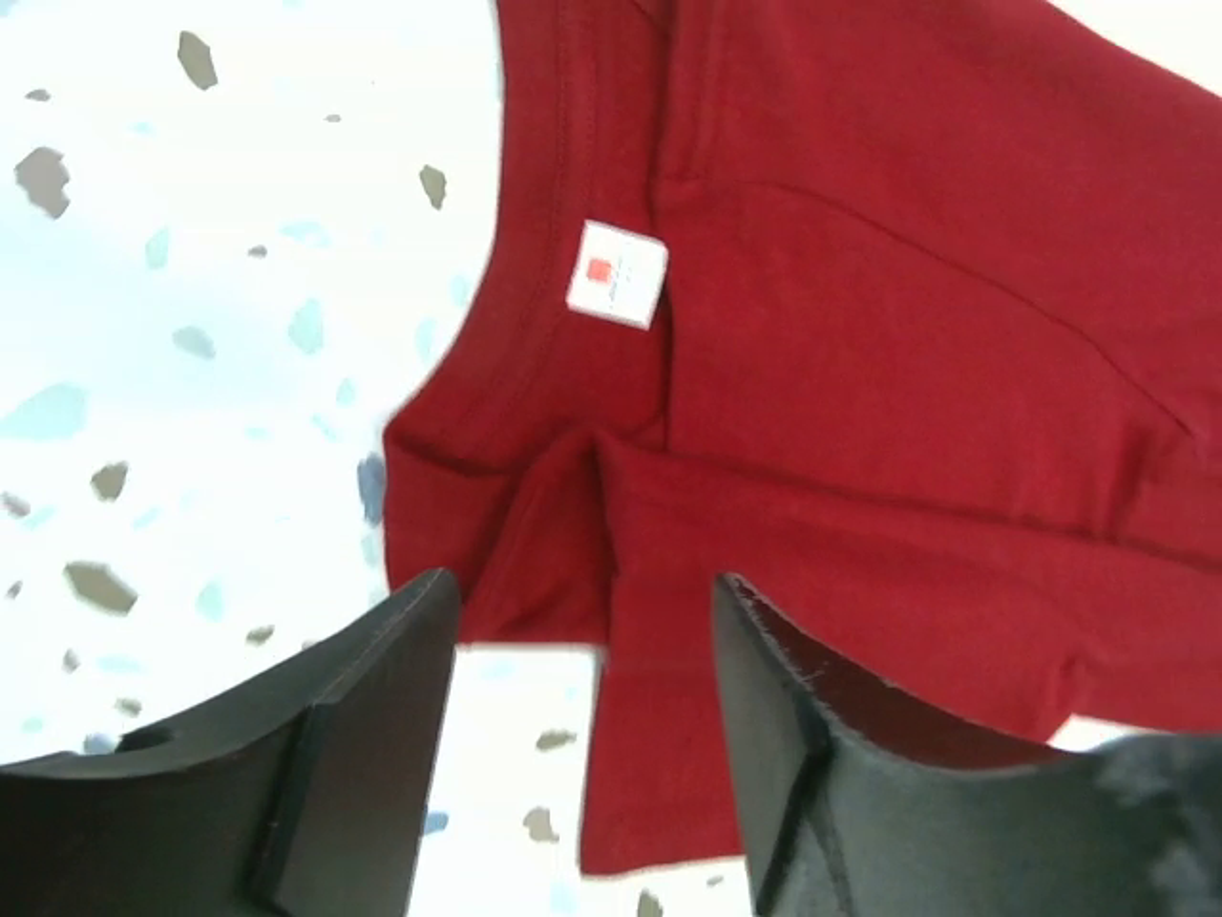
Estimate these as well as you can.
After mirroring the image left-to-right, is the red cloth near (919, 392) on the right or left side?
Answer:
Left
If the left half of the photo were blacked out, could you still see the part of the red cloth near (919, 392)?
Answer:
Yes
